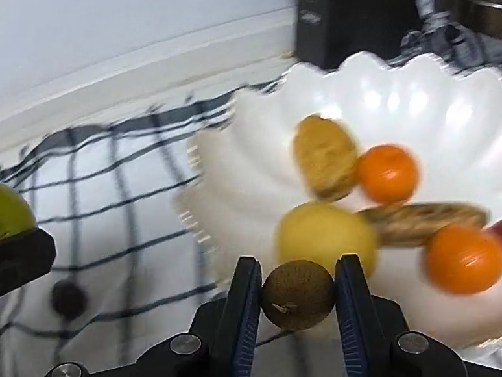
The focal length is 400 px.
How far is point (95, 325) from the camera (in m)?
0.23
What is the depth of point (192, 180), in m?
0.35
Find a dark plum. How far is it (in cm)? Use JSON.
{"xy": [69, 298], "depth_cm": 25.3}
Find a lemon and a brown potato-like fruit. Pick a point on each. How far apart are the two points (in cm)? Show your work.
Lemon: at (323, 239), depth ≈ 20.8 cm
Brown potato-like fruit: at (325, 156), depth ≈ 29.6 cm
Difference across the image ≈ 4.5 cm
Depth difference = 29.6 − 20.8 = 8.8 cm
Distance = √(difference across the image² + depth difference²) = √(4.5² + 8.8²) = 9.9 cm
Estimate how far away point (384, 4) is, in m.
0.46
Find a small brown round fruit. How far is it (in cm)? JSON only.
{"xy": [298, 292], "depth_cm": 11.3}
